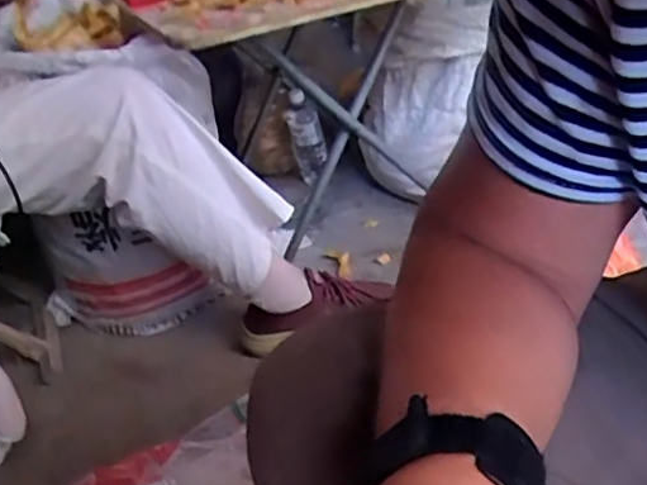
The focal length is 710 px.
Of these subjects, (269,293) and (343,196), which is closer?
(269,293)

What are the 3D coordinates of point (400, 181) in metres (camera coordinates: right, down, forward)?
(0.145, -0.114, 1.317)

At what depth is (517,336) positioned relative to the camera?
30.6 centimetres

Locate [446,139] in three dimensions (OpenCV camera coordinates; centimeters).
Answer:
(21.4, -17.9, 122.5)

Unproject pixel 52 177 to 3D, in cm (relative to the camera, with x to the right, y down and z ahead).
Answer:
(-32.5, -7.7, 84.8)

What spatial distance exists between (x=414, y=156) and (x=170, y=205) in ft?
1.827

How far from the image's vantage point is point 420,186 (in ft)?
4.277

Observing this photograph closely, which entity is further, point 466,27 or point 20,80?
point 466,27

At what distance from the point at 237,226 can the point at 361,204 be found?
1.680 feet

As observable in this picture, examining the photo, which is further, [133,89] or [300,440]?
[133,89]

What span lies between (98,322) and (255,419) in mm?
782

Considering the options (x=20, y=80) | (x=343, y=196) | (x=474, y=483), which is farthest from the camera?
(x=343, y=196)

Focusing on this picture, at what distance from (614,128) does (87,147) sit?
2.235ft

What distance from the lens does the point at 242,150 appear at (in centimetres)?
141.0

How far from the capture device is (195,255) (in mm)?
924

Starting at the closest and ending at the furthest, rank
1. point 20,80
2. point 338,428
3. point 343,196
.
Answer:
1. point 338,428
2. point 20,80
3. point 343,196

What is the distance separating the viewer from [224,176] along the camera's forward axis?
35.31 inches

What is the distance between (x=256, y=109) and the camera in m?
1.390

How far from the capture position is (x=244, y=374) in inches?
41.01

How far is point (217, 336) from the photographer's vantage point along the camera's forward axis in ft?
3.606

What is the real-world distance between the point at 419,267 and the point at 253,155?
1.121 metres

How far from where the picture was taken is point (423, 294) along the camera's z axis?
0.330 meters

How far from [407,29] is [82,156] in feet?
1.828
